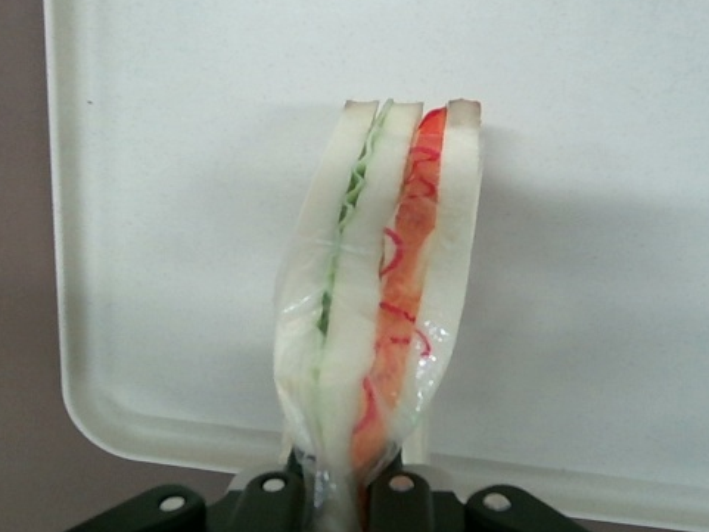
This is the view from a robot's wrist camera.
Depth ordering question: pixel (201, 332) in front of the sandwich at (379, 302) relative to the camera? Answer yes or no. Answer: no
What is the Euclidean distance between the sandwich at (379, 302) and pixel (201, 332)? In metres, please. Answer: 0.151 meters
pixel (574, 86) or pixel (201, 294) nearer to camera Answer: pixel (574, 86)
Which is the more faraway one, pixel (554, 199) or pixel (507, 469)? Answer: pixel (507, 469)
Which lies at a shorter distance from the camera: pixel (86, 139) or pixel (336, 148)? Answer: pixel (336, 148)
